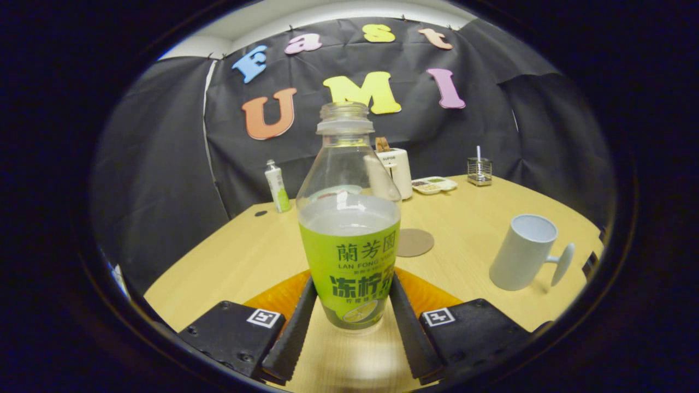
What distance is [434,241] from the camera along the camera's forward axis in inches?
11.51

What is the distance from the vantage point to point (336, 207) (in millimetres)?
89

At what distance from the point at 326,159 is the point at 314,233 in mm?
47

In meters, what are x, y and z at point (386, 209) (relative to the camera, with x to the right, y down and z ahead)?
(0.017, 0.006, 0.093)

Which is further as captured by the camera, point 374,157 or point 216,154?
point 216,154

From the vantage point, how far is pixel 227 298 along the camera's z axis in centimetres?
17.7

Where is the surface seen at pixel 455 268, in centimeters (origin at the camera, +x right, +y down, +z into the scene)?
(14.8, 11.6, 20.9)

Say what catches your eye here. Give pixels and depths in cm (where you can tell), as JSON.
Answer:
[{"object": "bottle", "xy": [349, 218], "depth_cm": 8.7}, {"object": "cup", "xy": [523, 252]}, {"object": "wooden table", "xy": [229, 261], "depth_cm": 29.0}, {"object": "coaster", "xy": [414, 243], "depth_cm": 29.9}]

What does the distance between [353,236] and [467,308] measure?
81 mm

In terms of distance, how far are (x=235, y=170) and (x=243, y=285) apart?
75.4cm

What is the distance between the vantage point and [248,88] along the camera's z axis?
24.21 inches

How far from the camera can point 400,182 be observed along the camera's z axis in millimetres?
485

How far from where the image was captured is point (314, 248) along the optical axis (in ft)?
0.31

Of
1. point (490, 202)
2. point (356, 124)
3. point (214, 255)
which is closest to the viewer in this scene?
point (356, 124)

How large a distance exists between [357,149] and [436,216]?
0.36 metres

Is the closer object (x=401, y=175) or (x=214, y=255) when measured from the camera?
(x=214, y=255)

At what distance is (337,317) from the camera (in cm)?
11.2

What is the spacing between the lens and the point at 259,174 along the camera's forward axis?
2.495 ft
